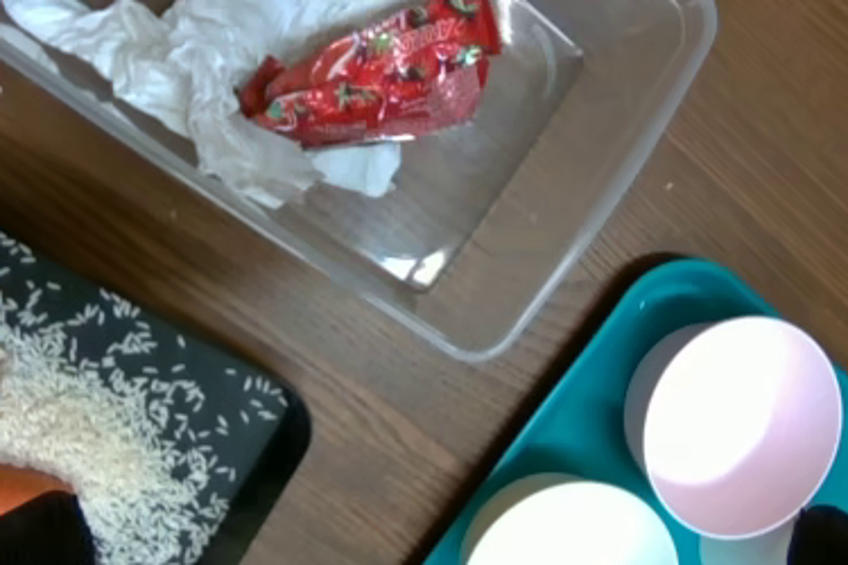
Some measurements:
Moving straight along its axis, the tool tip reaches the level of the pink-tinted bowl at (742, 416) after 28 cm.
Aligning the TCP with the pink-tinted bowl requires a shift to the right.
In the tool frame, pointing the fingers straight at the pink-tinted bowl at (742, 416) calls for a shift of 18 cm right and 19 cm down.
